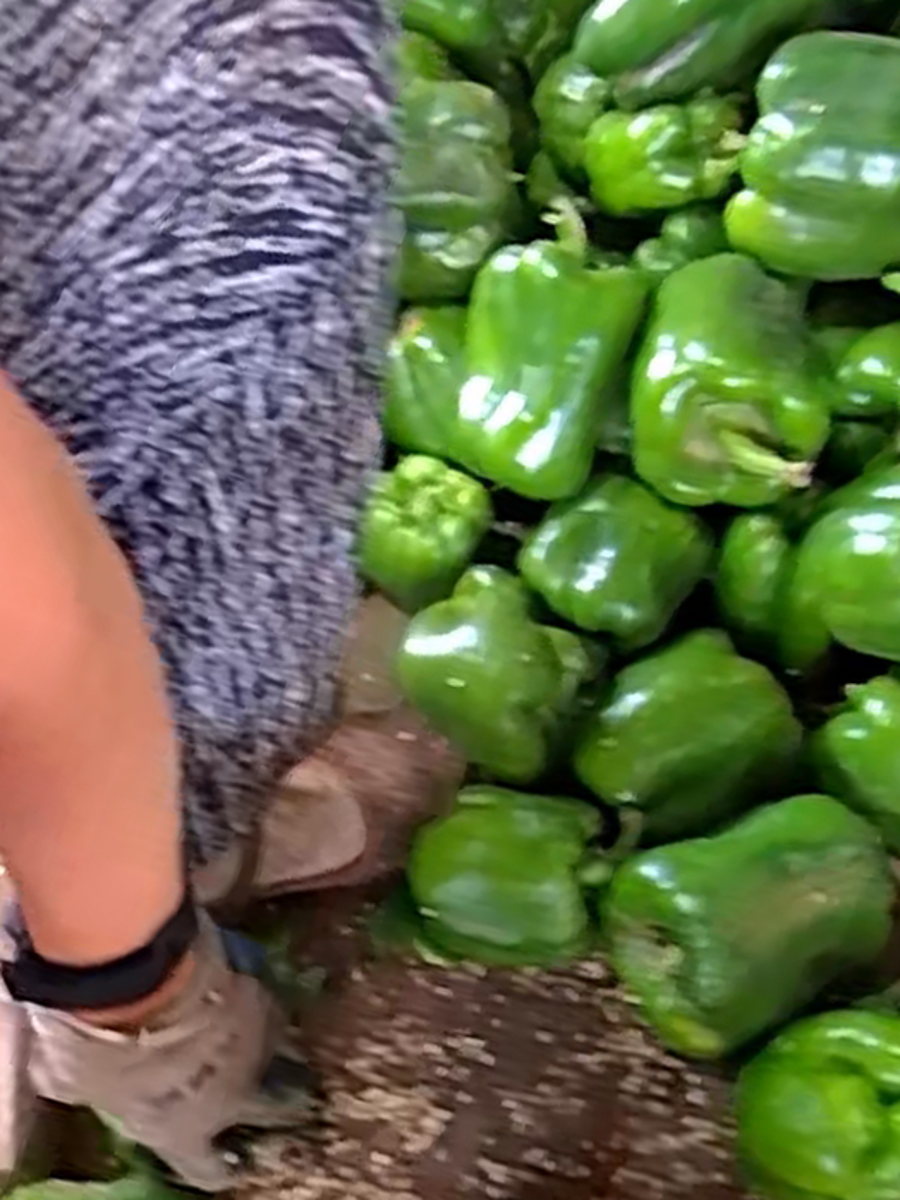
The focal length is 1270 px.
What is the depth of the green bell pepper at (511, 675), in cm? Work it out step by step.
Edges: (411, 617), (563, 755)
Real size ≈ 10.2 cm
Apparent size = √((563 − 411)² + (755 − 617)²) = 205 px
Distance from the camera = focal length × real size ÷ apparent size = 1270 × 10.2 ÷ 205 = 63.2 cm
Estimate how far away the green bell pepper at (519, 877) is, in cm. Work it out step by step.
Edges: (405, 866), (609, 866)
Real size ≈ 9.8 cm
Apparent size = 609 − 405 = 204 px
Distance from the camera = focal length × real size ÷ apparent size = 1270 × 9.8 ÷ 204 = 61.0 cm
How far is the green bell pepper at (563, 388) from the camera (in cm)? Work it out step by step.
Edges: (577, 244), (493, 485)
Real size ≈ 13.0 cm
Apparent size = √((577 − 493)² + (485 − 244)²) = 255 px
Distance from the camera = focal length × real size ÷ apparent size = 1270 × 13.0 ÷ 255 = 64.7 cm
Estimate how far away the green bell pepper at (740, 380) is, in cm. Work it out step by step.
Edges: (729, 252), (729, 508)
Real size ≈ 12.5 cm
Apparent size = 508 − 252 = 256 px
Distance from the camera = focal length × real size ÷ apparent size = 1270 × 12.5 ÷ 256 = 62.0 cm
